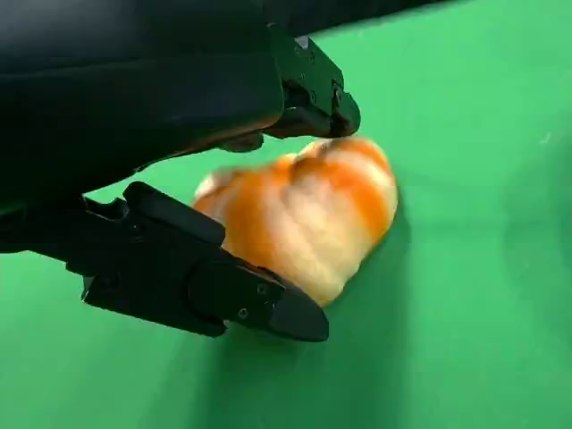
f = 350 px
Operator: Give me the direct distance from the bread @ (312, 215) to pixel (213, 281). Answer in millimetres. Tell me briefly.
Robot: Around 53mm.
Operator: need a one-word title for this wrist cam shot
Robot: Grasping
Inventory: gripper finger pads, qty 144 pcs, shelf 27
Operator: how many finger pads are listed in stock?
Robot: 144 pcs
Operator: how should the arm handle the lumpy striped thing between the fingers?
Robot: Close gently, don't crush it
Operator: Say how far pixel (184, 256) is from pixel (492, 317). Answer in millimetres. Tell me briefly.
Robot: They're about 102mm apart.
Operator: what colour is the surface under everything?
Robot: Bright green
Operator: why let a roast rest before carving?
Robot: Resting lets the juices settle back into the meat so less runs out when you cut it.
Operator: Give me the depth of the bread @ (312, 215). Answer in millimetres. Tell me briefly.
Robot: About 135mm from the camera.
